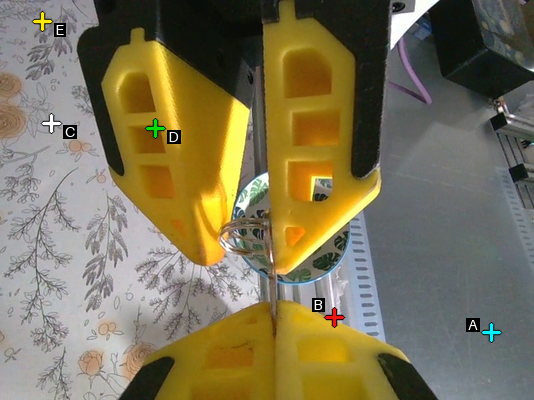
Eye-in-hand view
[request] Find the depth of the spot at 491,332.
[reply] roughly 17.9 inches
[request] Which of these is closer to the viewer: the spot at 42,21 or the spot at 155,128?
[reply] the spot at 155,128
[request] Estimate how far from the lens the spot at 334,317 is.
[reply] roughly 14.4 inches
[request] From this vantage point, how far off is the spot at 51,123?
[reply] roughly 12.5 inches
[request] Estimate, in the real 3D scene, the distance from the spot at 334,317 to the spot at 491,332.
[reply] roughly 10.3 inches
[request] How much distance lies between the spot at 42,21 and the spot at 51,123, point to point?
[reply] roughly 5.2 inches
